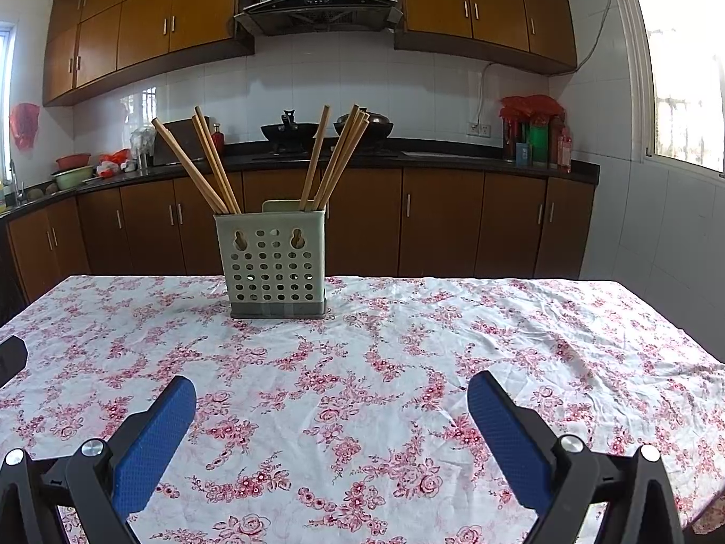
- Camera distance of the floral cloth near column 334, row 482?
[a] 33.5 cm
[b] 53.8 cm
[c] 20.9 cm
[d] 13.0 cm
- c
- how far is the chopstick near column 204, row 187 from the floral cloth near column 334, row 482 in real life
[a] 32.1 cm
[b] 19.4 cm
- a
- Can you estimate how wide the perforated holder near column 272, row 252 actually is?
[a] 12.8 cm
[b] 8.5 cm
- a
